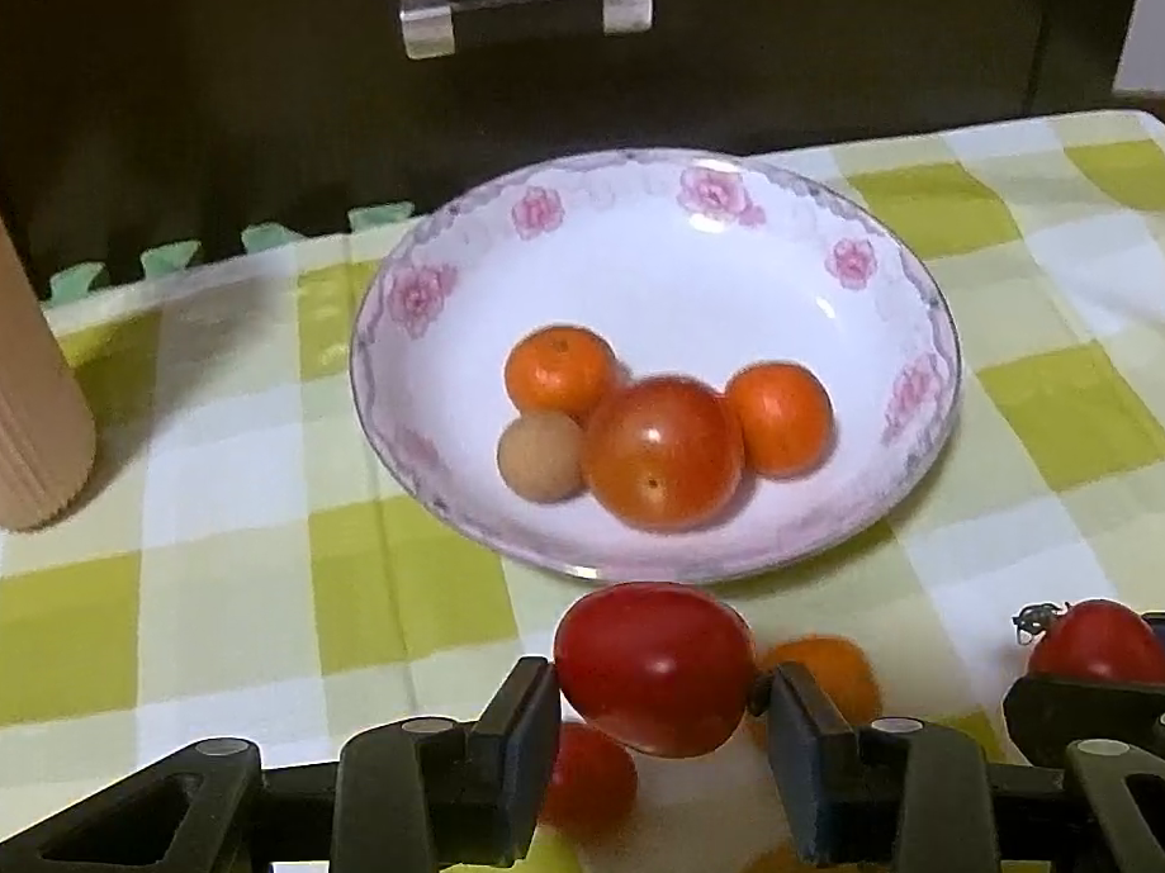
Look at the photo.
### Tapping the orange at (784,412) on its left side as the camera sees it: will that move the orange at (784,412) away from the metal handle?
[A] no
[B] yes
B

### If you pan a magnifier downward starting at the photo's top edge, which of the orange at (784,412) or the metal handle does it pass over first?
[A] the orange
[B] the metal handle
B

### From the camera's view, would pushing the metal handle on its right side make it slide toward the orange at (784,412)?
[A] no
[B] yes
A

